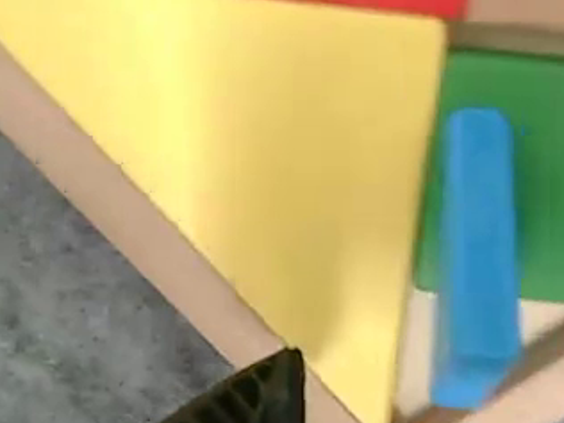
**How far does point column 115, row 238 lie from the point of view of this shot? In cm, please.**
Approx. 12.6 cm.

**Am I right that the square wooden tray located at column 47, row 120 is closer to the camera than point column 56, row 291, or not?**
Yes.

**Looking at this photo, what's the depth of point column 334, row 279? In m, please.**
Approx. 0.122 m.

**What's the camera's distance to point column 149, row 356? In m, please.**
Approx. 0.144 m.

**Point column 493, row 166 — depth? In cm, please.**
Approx. 10.6 cm.

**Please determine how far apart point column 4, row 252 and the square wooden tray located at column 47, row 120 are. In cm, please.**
Approx. 3.1 cm.

